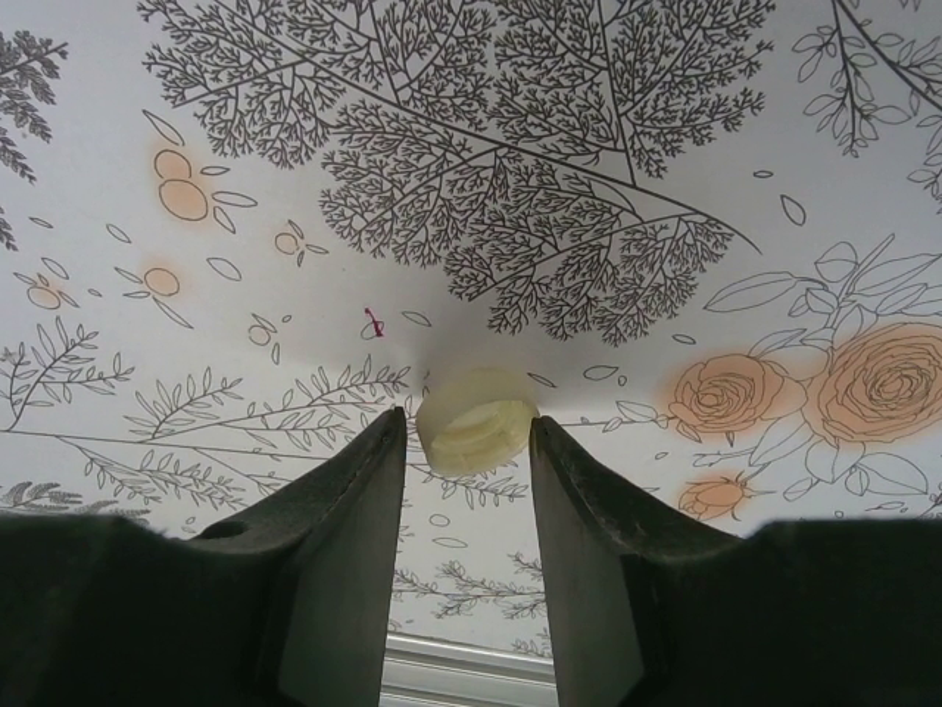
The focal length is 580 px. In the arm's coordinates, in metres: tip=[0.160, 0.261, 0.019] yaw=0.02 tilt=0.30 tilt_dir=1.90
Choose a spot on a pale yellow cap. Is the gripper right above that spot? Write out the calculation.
Pale yellow cap: at (474, 420)
Going straight down, the gripper lands at: (468, 417)
Gap right in the picture ≈ 0.001 m
Gap up in the picture ≈ -0.001 m
Picture right, in the arm's axes = (cos(yaw), sin(yaw)) = (cos(0.02), sin(0.02)) = (1.000, 0.020)
Picture up, in the arm's axes = (-sin(yaw), cos(yaw)) = (-0.020, 1.000)
Move = gap right × picture right + gap up × picture up = 0.001 × (1.000, 0.020) + (-0.001) × (-0.020, 1.000) = (0.001, -0.001) m
Goal = tip + move = (0.160, 0.261) + (0.001, -0.001) = (0.161, 0.260) m
Length of the move = √(0.001² + (-0.001)²) = 0.001 m
Lined up (within 0.02 m)? 0.001 < 0.02, so yes
